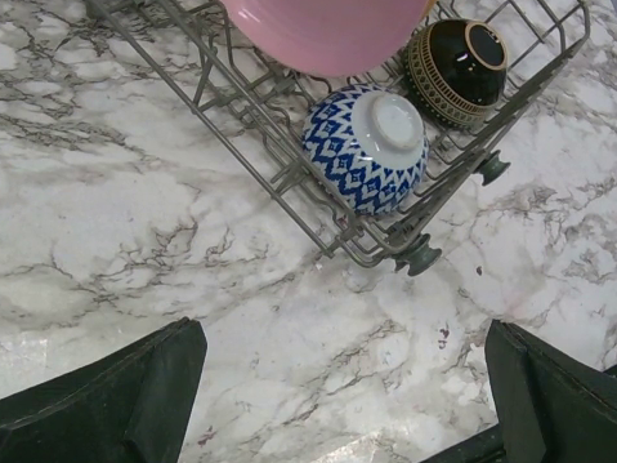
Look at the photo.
Input: Estimate how far the blue bowl seen at column 363, row 136 sits to the left or right of the gripper tips. Report lengths in centimeters. Just the number. Count right as positive.
Output: 0.5
Input: How far forward along the tool axis does the blue bowl seen at column 363, row 136 sit relative to the gripper's fingertips? Report lengths in centimeters. Just the number.
Output: 25.0
